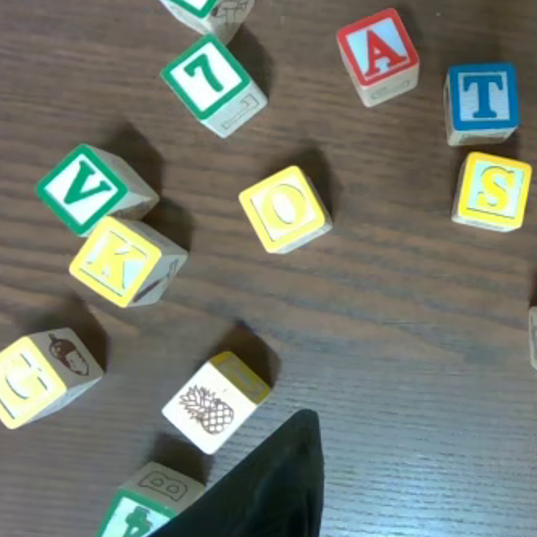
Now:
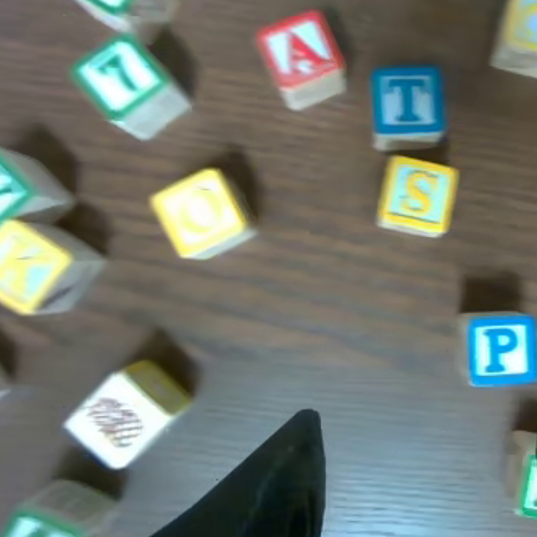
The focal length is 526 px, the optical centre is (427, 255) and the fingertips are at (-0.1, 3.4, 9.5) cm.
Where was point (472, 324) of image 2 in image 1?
out of view
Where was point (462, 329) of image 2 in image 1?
[535, 323]
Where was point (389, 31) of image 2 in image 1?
[461, 27]
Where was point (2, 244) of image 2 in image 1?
[100, 240]
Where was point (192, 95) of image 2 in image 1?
[268, 93]
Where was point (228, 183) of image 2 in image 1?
[308, 179]
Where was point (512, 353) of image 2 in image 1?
out of view
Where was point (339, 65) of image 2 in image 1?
[414, 62]
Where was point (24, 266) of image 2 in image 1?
[121, 261]
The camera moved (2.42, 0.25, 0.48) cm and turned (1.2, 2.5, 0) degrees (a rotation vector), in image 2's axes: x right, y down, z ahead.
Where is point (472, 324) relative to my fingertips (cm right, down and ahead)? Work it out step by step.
In image 1: out of view, so can't triangulate
Depth by eye: about 23.3 cm
Right of the camera = (x - centre x) * depth / focal length = (472 - 427) * 23.3 / 526 = 2.0 cm
Down from the camera = (y - centre y) * depth / focal length = (324 - 255) * 23.3 / 526 = 3.1 cm
Offset = (right, down, depth) - fingertips = (2.0, 3.1, 23.3) - (-0.1, 3.4, 9.5) = (2.1, -0.3, 13.8) cm
Between the fingers? no
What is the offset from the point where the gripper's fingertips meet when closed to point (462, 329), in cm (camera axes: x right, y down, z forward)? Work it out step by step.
In image 1: (535, 323)
Lens distortion: small
Corrected for the turn = (535, 323) rotated by (-1.2, -2.5, 0) degrees = (512, 334)
Shift in x = 512 - 462 = 50 px
Pixels from centre = 512 - 427 = 85 px
Depth = (focal length * move right - pixels from centre * move ahead) / shift = (526 * 2.42 - 85 * 0.48) / 50 = (1272.92 - 40.8) / 50 = 1232.12 / 50 = 24.6 cm
Right of the camera = (x - centre x) * depth / focal length = (462 - 427) * 24.6 / 526 = 1.6 cm
Down from the camera = (y - centre y) * depth / focal length = (329 - 255) * 24.6 / 526 = 3.5 cm
Offset = (right, down, depth) - fingertips = (1.6, 3.5, 24.6) - (-0.1, 3.4, 9.5) = (1.7, 0.1, 15.1) cm
Between the fingers? no
